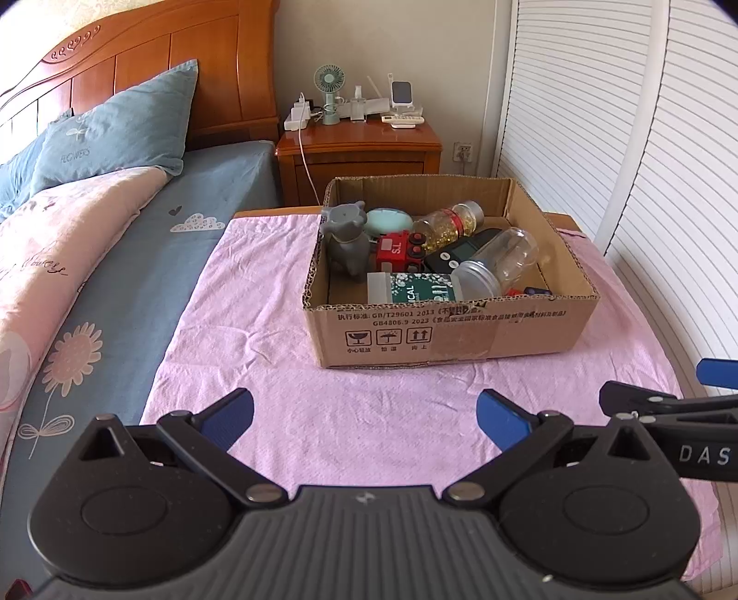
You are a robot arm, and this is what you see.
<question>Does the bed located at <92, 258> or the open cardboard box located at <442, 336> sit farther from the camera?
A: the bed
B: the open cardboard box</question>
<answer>A</answer>
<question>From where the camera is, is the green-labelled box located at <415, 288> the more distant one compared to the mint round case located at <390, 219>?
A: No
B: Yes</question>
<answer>A</answer>
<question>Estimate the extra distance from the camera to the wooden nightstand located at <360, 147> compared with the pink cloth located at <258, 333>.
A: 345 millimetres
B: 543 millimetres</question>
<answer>B</answer>
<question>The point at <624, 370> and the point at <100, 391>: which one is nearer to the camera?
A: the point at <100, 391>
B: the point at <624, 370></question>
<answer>B</answer>
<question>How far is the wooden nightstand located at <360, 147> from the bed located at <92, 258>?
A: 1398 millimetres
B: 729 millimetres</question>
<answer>B</answer>
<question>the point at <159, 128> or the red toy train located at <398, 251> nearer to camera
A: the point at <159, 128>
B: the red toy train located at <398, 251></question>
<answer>B</answer>
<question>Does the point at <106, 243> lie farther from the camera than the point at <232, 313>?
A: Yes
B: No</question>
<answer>A</answer>
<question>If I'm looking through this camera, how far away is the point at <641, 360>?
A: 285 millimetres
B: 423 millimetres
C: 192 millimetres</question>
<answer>A</answer>
